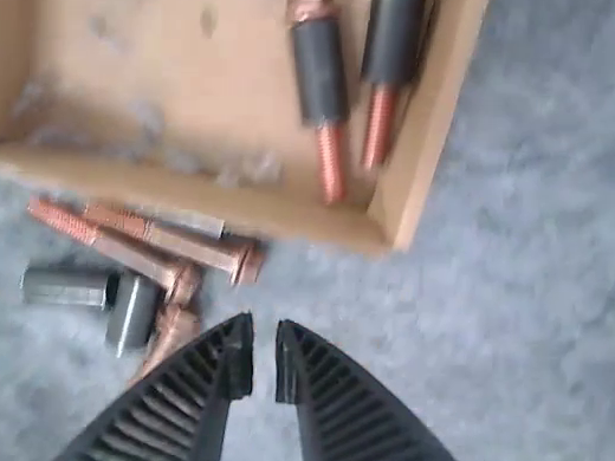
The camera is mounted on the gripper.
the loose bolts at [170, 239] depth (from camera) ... 211 mm.
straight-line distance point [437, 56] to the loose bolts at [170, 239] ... 119 mm.
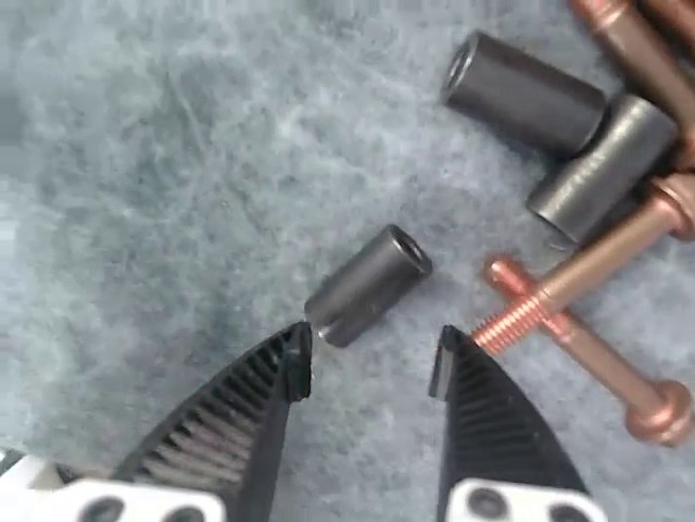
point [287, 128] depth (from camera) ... 130 mm.
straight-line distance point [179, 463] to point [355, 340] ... 75 mm.
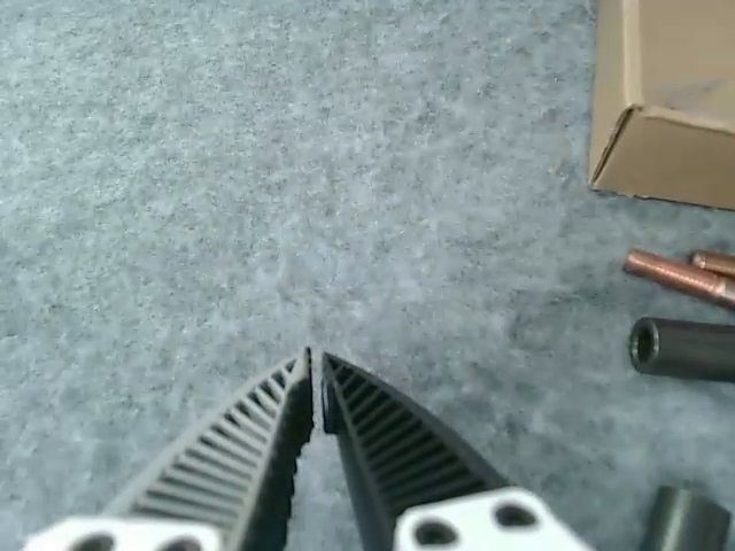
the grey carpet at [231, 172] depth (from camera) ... 201 mm.
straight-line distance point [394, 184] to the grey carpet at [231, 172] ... 63 mm.
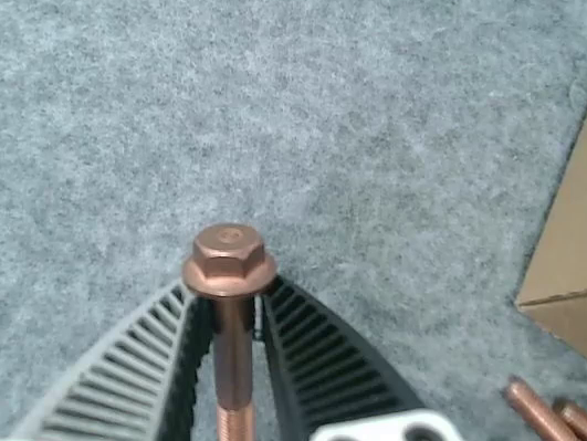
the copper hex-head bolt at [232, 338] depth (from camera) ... 116 mm.
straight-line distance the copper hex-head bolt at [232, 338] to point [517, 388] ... 108 mm.
